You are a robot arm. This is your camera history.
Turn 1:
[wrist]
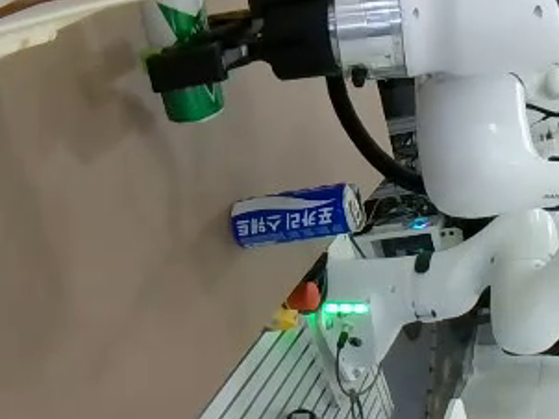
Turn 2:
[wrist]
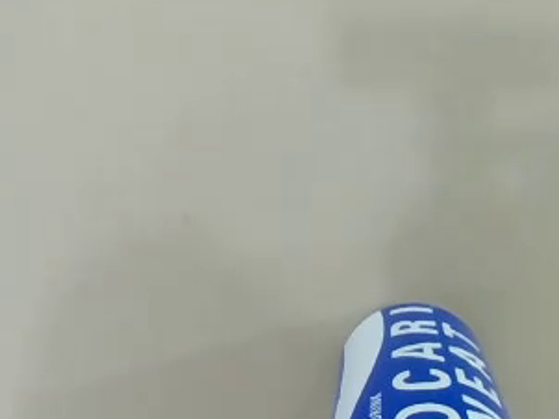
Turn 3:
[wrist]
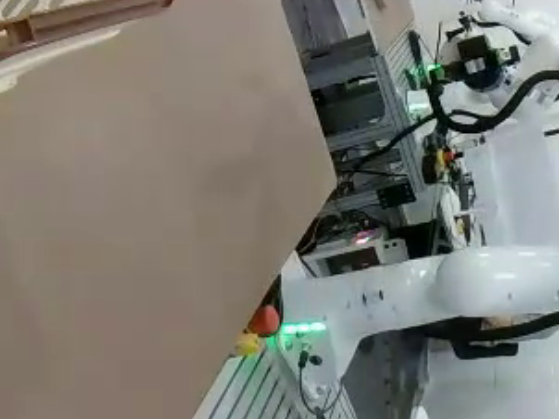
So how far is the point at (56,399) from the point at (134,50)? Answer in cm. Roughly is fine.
41 cm
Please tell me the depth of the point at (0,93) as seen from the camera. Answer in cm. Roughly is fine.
52 cm
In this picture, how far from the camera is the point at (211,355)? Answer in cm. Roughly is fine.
78 cm
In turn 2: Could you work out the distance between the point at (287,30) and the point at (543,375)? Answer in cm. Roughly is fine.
15 cm
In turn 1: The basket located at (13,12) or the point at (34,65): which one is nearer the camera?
the basket located at (13,12)
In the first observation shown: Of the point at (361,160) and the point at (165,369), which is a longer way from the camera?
the point at (361,160)
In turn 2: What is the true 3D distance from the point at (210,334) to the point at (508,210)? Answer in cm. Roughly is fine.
11 cm
